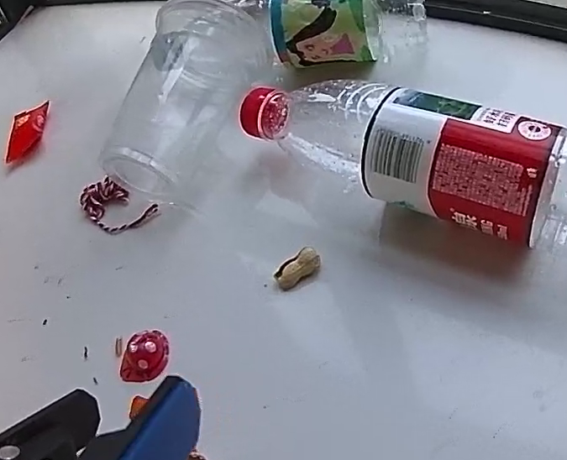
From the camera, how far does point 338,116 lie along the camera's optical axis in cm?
26.1

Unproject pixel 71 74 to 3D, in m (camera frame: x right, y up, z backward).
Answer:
(-0.243, 0.170, -0.523)

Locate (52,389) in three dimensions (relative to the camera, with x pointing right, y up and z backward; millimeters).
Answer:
(-147, -94, -285)

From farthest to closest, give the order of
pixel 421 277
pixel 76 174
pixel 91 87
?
1. pixel 91 87
2. pixel 76 174
3. pixel 421 277

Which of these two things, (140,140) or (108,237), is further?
(108,237)

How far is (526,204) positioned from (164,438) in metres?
0.179

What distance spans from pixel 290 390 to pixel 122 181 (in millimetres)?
182

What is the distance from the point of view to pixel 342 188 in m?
0.308

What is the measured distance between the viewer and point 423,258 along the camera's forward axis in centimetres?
26.2

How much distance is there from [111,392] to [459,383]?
0.189 metres

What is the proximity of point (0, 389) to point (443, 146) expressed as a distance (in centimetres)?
31.2

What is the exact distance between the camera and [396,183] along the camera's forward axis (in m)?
0.246

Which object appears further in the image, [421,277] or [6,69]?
[6,69]

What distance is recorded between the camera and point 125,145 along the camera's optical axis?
0.979 feet

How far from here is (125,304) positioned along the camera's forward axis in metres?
0.305

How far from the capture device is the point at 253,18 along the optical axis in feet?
1.093

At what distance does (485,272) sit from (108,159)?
0.231 meters

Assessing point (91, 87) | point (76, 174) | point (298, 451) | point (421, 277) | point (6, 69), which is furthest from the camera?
point (6, 69)

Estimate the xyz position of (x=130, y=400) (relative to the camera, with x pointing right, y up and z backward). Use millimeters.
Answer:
(-88, -91, -265)

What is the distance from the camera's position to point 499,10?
354 mm

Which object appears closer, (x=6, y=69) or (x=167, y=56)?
(x=167, y=56)

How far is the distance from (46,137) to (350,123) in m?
0.337

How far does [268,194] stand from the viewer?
0.322 meters
